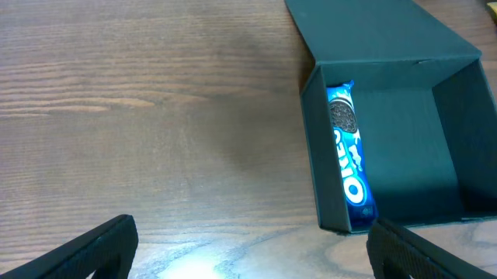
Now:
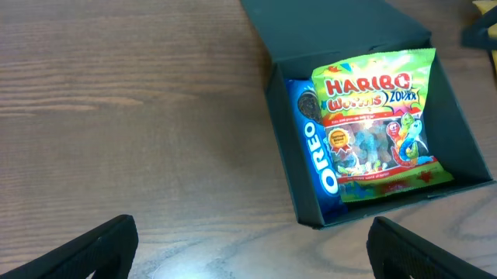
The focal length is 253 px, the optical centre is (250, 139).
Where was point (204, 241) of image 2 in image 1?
[213, 242]
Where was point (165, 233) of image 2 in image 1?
[174, 234]
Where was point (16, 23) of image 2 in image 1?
[34, 26]
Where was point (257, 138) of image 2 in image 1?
[266, 140]
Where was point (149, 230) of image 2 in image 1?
[159, 230]
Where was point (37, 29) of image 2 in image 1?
[53, 31]
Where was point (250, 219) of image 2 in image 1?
[259, 221]
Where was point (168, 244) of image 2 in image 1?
[177, 245]
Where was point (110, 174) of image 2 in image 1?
[121, 174]
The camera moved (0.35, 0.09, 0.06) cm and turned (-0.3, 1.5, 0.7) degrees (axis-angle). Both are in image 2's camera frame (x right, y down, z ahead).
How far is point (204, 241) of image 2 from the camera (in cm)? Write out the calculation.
In image 1: (213, 242)
Lens distortion: small
Without the rotation = (213, 242) rotated by (0.3, -1.5, -0.7) degrees = (208, 241)
Shift in x = 208 − 204 = 4 px, too small to triangulate
Depth by eye ≈ 30.0 cm
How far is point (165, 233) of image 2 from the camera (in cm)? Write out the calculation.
In image 1: (174, 234)
Lens distortion: small
Without the rotation = (174, 234) rotated by (0.3, -1.5, -0.7) degrees = (168, 234)
Shift in x = 168 − 165 = 3 px, too small to triangulate
Depth by eye ≈ 29.9 cm
